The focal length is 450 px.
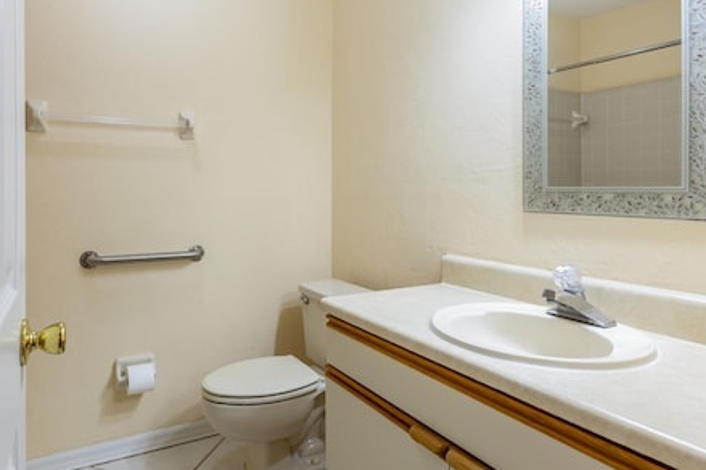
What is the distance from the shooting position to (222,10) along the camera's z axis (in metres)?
1.89

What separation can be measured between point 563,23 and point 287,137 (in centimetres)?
124

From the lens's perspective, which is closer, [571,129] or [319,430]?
[571,129]

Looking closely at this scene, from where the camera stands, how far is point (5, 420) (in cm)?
52

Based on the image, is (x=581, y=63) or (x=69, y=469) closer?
(x=581, y=63)

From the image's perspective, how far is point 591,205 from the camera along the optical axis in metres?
1.29

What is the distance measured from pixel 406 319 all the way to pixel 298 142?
1263 millimetres

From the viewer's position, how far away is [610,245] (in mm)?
1262

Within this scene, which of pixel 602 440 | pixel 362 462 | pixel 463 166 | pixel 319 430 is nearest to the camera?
pixel 602 440

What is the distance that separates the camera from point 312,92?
2.20m

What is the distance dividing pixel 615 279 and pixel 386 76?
1.15 m

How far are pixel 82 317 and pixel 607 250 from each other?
5.89 ft

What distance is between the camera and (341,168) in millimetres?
2213

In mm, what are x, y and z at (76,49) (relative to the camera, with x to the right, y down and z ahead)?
(-1078, -723, 1565)

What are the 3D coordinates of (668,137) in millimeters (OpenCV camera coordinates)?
(734, -236, 1139)

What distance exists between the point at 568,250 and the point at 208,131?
4.76ft

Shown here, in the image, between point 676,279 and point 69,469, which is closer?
point 676,279

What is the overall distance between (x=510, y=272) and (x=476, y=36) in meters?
0.79

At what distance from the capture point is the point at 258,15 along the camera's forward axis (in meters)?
1.99

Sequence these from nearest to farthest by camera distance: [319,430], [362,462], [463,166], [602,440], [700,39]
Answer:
[602,440] < [700,39] < [362,462] < [463,166] < [319,430]

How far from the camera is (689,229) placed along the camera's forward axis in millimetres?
1128

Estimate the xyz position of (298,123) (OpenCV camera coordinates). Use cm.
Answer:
(-28, -56, 216)

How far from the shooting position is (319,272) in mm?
2287
